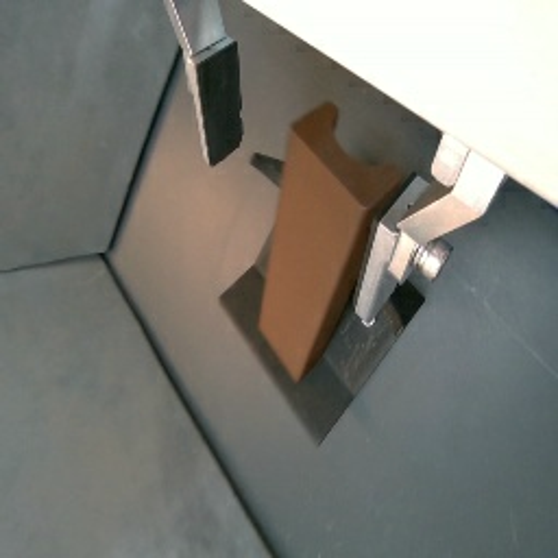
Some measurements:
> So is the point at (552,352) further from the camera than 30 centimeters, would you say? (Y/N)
N
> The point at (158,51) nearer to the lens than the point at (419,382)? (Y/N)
N
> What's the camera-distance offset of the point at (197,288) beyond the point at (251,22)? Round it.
6 centimeters
